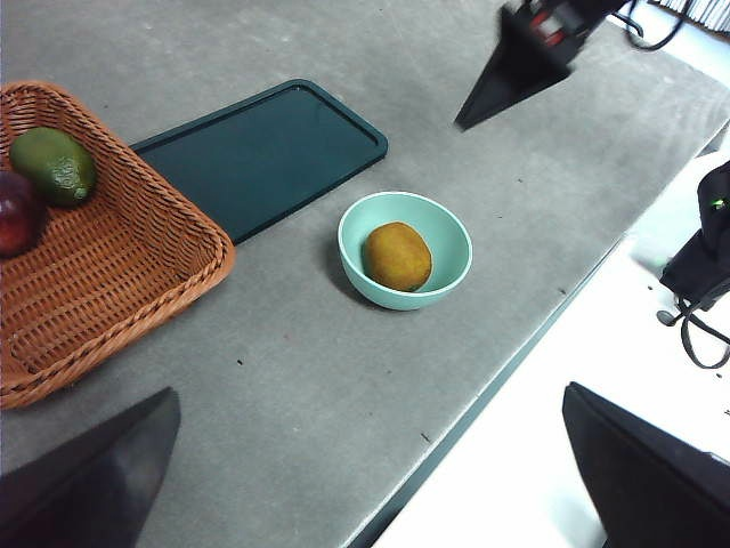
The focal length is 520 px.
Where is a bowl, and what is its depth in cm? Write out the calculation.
Pixel: (448, 248)
Edge pixels: (340, 251), (471, 251)
Size in the image = 471 − 340 = 131 px
Physical size ≈ 11.8 cm
Distance = focal length × physical size / size in the image = 520 × 11.8 / 131 = 46.8 cm
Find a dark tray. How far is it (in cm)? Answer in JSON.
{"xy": [257, 154], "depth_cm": 56.1}
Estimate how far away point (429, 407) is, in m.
0.420
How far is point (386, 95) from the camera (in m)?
0.676
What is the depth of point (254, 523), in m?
0.347
